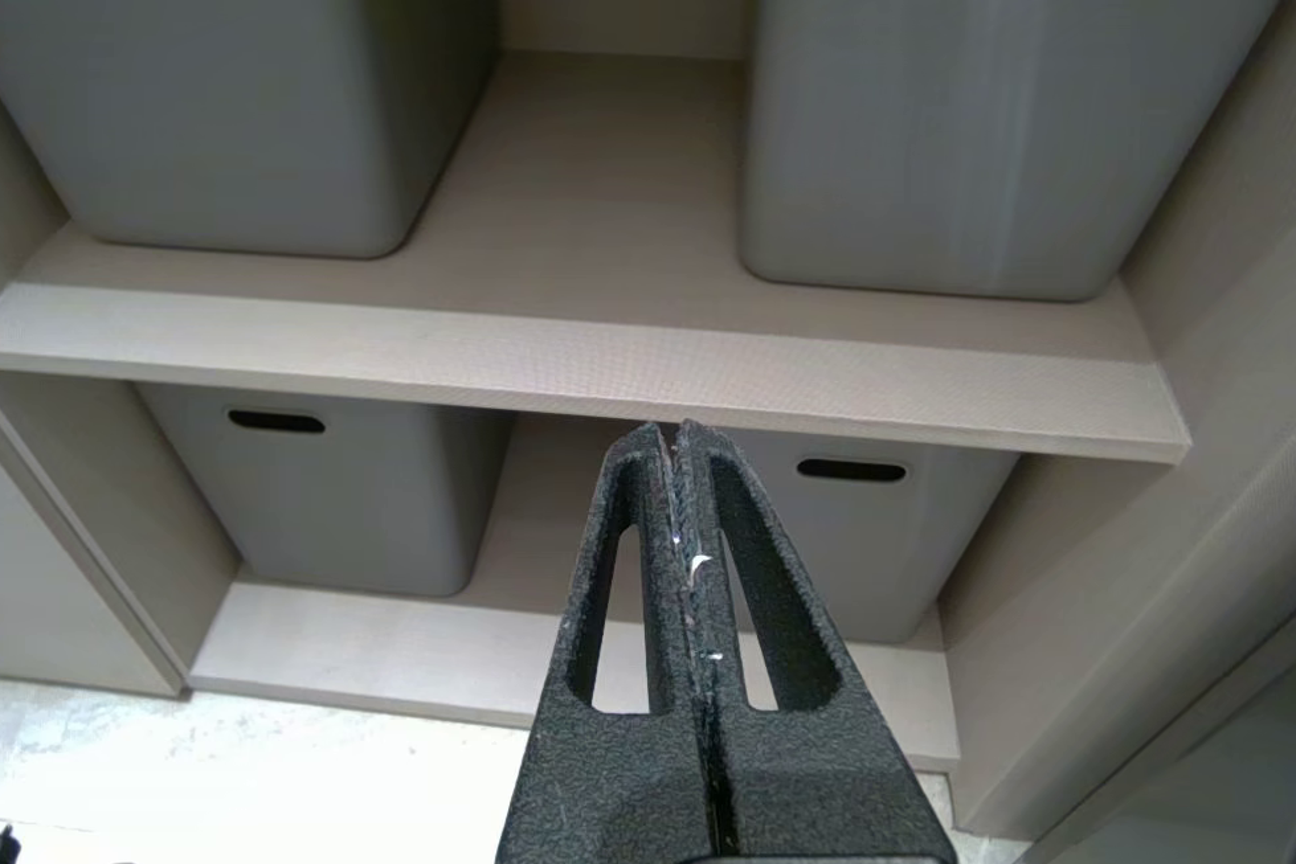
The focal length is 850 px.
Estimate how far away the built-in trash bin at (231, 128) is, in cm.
53.8
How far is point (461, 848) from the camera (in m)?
0.751
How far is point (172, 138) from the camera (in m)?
0.498
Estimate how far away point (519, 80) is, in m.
0.735
